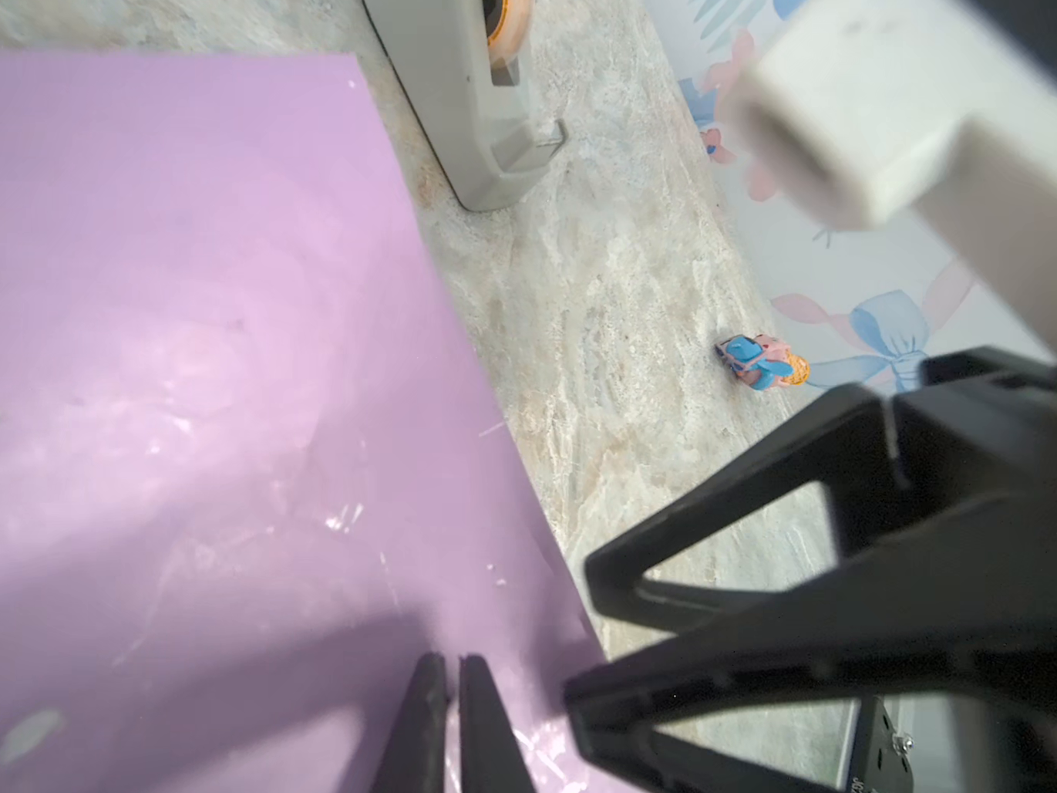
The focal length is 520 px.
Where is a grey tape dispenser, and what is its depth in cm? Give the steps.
Position in the image: (463, 70)
Edges: (400, 84), (531, 22)
Span in pixels = √((531 − 400)² + (84 − 22)²) = 145 px
True span ≈ 6.4 cm
Distance from the camera = focal length × true span ÷ span in pixels = 520 × 6.4 ÷ 145 = 23.0 cm
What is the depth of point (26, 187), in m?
0.061
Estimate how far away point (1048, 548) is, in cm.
6.4
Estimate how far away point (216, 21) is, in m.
0.195
